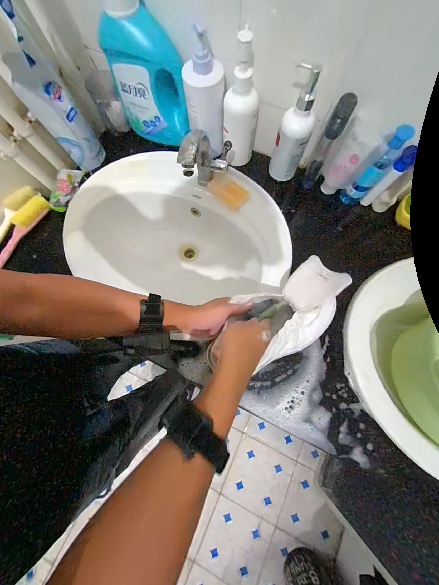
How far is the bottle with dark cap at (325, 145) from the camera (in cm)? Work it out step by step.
Opposite edges: (352, 92), (303, 187)
Real size ≈ 23.1 cm
Size in the image = sqrt((352 - 303)^2 + (187 - 92)^2) = 107 px
Focal length ≈ 200 px
Depth = focal length * real size / size in the image = 200 * 23.1 / 107 = 43.2 cm
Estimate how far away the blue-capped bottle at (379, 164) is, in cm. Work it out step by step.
Opposite edges: (412, 125), (344, 203)
Real size ≈ 21.3 cm
Size in the image = sqrt((412 - 344)^2 + (203 - 125)^2) = 103 px
Depth = focal length * real size / size in the image = 200 * 21.3 / 103 = 41.4 cm
